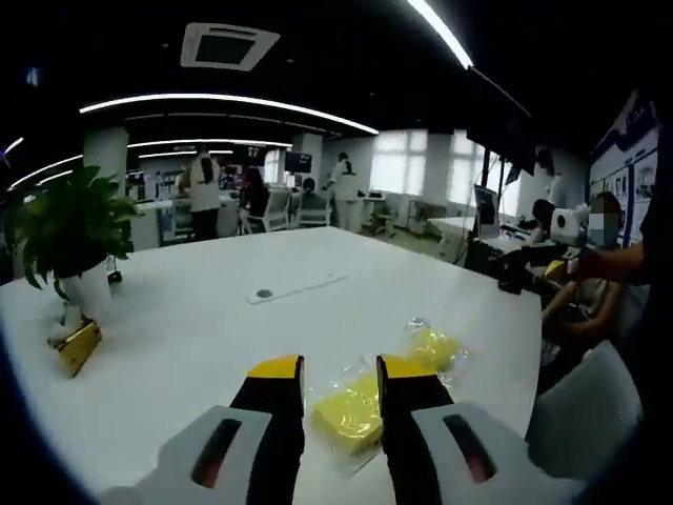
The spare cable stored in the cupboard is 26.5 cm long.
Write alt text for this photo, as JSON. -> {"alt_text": "A gripper's view of a white table in a busy office, with yellow items in clear wrapping between its jaws."}
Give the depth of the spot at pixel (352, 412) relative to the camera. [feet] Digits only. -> 0.6
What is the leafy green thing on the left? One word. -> Plant
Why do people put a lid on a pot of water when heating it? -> A lid traps heat, so the water boils sooner.
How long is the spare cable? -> 26.5 cm
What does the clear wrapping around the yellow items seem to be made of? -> It seems to be made of thin, clear plastic.
